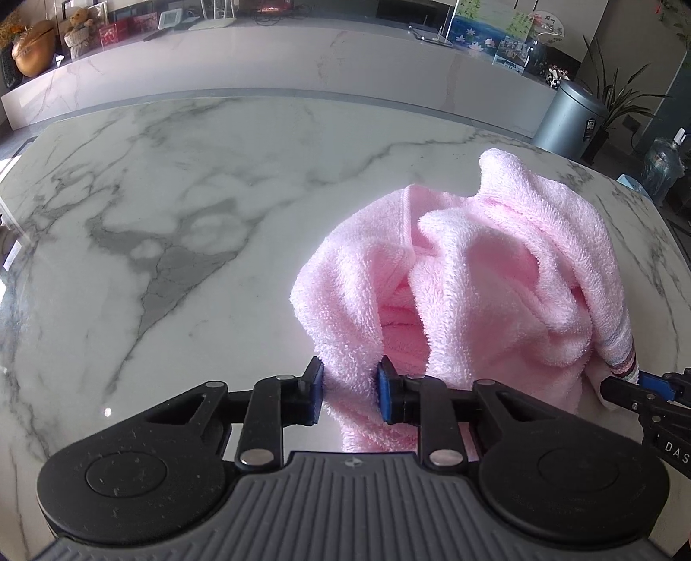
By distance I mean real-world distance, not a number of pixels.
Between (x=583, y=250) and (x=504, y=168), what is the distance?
0.251 ft

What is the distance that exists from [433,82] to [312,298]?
4.376 feet

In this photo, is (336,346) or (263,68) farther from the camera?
(263,68)

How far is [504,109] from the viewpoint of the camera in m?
1.168

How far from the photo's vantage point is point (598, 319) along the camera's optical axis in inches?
5.80

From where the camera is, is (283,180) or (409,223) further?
(283,180)

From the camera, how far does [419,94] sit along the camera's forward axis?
1.166 m

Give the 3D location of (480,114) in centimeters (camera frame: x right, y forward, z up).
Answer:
(57.6, 121.0, 77.1)

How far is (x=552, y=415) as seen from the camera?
0.070m

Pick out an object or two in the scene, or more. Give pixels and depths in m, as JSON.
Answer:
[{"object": "pink terry towel", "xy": [483, 276], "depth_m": 0.135}, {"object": "grey bin", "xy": [570, 116], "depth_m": 0.944}, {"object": "white marble table", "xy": [181, 207], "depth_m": 0.230}]

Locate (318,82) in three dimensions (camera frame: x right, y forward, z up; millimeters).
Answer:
(-134, 1126, 835)

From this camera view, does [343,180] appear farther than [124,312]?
Yes

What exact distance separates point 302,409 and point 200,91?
1.479 m

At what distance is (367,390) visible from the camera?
0.422 ft

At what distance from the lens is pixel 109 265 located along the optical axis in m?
0.192

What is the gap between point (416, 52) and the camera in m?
1.002

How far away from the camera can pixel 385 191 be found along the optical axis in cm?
26.9

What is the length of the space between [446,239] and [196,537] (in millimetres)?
141
